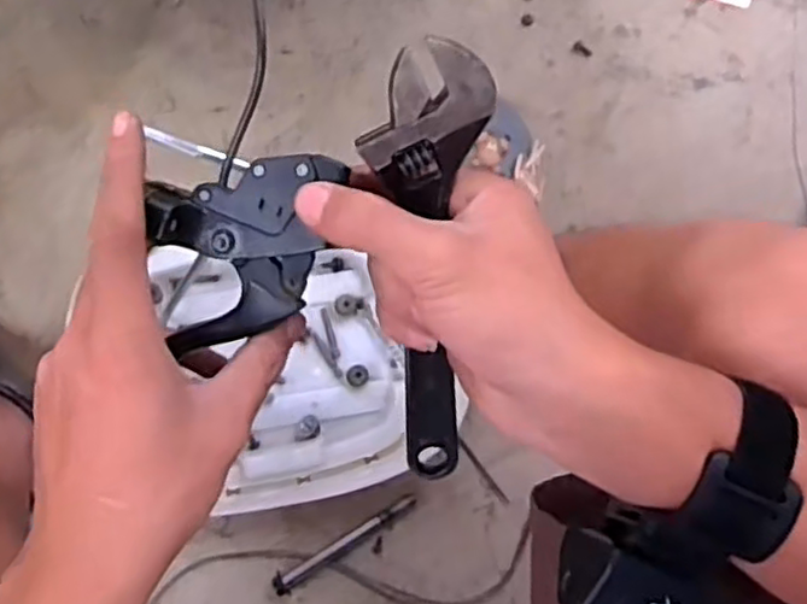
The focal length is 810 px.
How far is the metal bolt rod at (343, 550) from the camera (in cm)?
72.3
